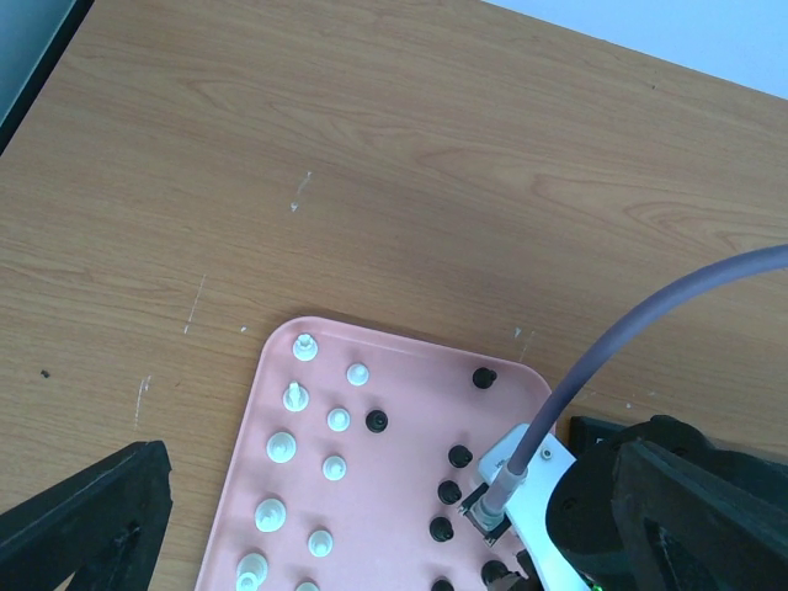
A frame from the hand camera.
**Question:** How far must the fingertips go to be at the black pawn at (485, 376)? Give it in centimeters.
**Answer:** 27.7

**Question:** How far off is the pink tray at (376, 511) from whoever took this picture? Give it in centimeters.
**Answer:** 32.5

**Question:** Alignment to the pink tray at (376, 511), two components please: lateral and vertical. Give it in centimeters. Positive means right and up.
**Answer:** -1.1, -19.7

